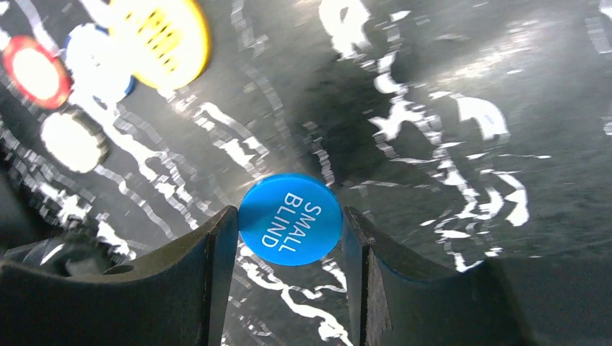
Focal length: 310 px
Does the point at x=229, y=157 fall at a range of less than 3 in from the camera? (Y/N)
N
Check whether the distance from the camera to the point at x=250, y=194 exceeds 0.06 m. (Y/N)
Y
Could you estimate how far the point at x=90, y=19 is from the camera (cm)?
Close to 15.9 cm.
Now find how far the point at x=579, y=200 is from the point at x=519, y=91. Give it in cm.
approx 6.6 cm
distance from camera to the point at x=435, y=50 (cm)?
Around 13.1 cm.
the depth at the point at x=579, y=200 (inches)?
The point at x=579, y=200 sits about 5.9 in away.
